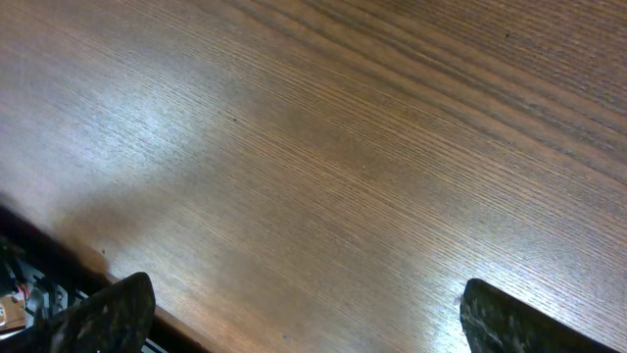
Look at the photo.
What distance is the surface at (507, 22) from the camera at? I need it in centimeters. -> The depth is 17 cm.
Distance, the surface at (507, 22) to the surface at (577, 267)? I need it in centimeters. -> 15 cm
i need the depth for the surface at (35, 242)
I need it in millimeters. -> It's 389 mm away.
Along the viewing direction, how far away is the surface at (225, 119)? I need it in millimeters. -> Close to 242 mm.
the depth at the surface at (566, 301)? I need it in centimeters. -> Its depth is about 19 cm.
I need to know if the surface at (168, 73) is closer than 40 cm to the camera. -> Yep
